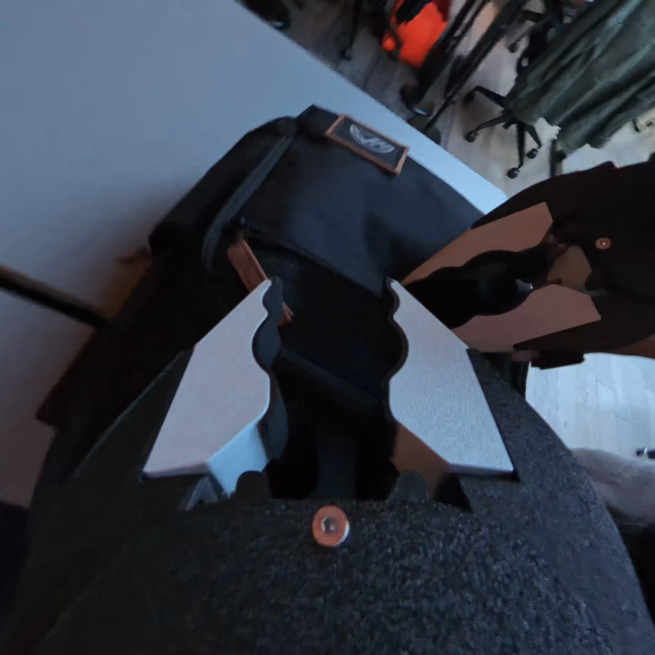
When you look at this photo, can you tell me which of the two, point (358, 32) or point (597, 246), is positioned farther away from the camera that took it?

point (358, 32)

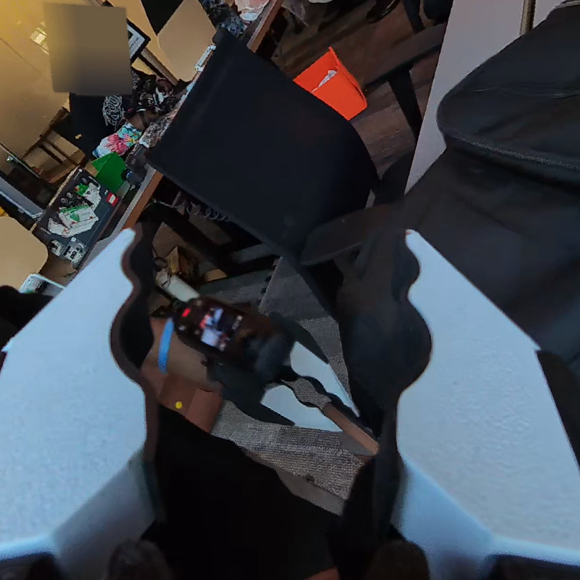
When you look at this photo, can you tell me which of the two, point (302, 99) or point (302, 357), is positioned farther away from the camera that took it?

point (302, 99)

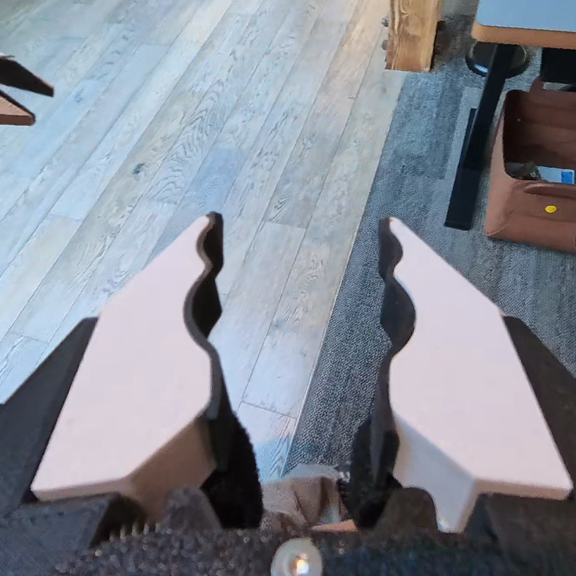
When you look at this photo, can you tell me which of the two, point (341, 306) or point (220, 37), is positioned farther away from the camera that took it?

point (220, 37)

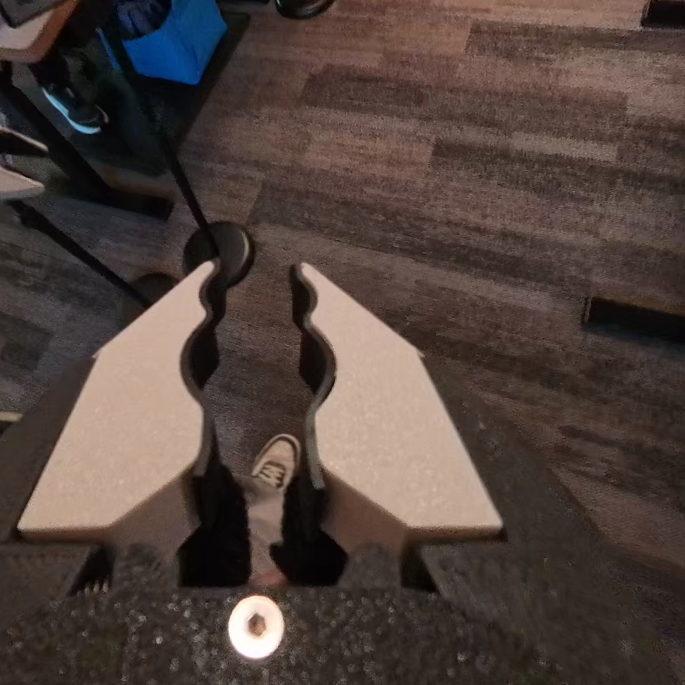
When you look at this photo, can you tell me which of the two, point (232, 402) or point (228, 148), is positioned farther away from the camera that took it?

point (228, 148)

